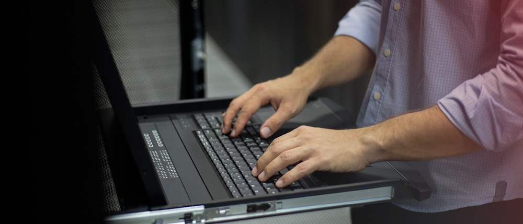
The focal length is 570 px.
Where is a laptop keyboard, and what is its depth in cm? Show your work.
Position in the image: (240, 159)
Edge pixels: (194, 116), (278, 192)
Span in pixels = √((278 − 194)² + (192 − 116)²) = 113 px
Real span ≈ 24.0 cm
Depth = focal length × real span ÷ span in pixels = 570 × 24.0 ÷ 113 = 121.1 cm
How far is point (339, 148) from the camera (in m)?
1.116
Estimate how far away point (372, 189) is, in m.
1.033
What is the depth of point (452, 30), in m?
1.196
